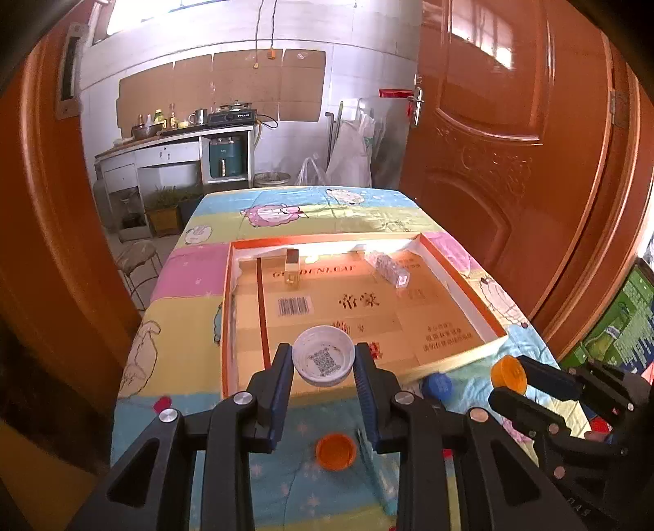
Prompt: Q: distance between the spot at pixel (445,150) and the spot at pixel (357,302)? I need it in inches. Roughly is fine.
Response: Approx. 31 inches.

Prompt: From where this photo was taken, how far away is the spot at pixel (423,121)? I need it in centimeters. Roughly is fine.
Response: Approx. 81 centimeters.

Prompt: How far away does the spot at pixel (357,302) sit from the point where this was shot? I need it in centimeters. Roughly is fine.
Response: Approx. 29 centimeters.

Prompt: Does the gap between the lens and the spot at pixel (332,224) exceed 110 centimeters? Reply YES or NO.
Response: NO.

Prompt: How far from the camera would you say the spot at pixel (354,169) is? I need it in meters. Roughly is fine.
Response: Approx. 1.38 meters.

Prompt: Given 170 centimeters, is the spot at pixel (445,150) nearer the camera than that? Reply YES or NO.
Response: YES.

